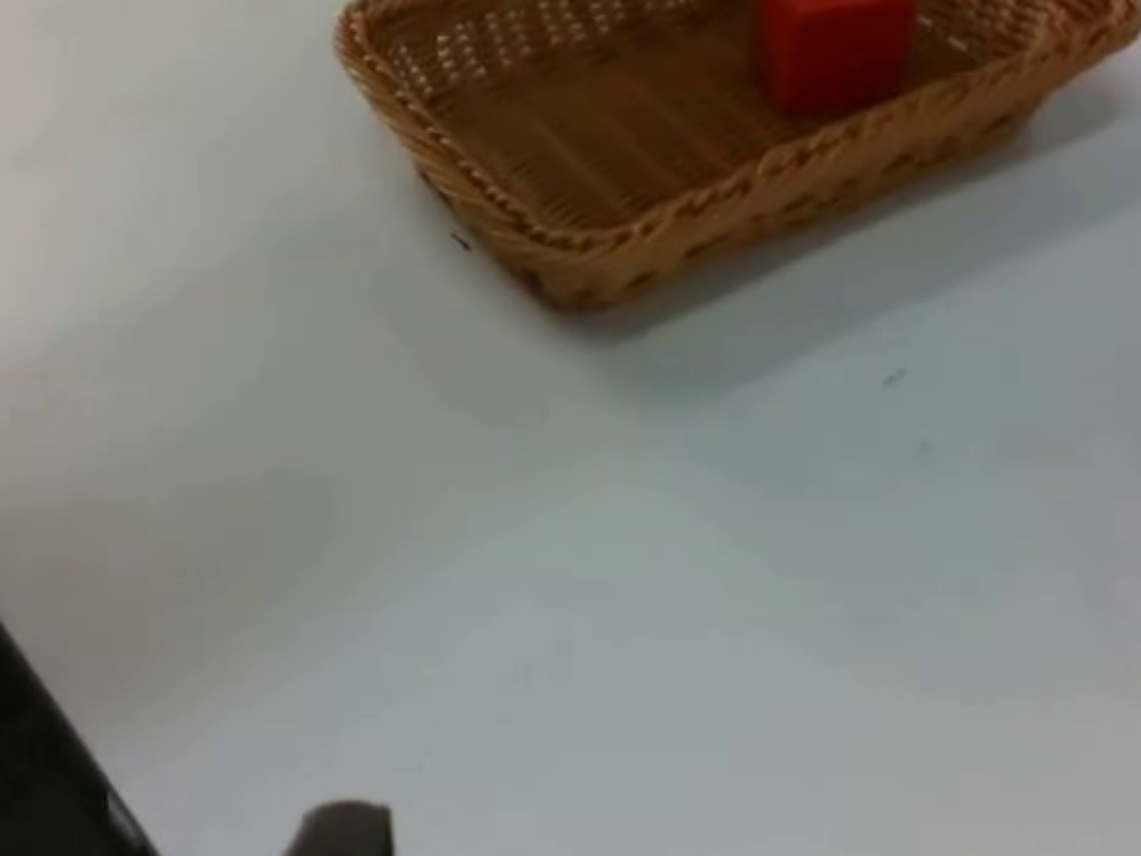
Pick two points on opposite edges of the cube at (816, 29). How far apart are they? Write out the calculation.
Real size ≈ 6.4 cm
Edge pixels: (755, 29), (914, 29)
Size in the image = 914 - 755 = 159 px
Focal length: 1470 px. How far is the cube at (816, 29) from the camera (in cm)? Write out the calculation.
Depth = focal length · real size / size in the image = 1470 · 6.4 / 159 = 59.2 cm
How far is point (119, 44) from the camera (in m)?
0.725
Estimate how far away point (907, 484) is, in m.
0.510
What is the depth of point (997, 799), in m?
0.429
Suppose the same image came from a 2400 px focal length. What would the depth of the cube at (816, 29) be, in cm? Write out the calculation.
Depth = focal length · real size / size in the image = 2400 · 6.4 / 159 = 96.6 cm
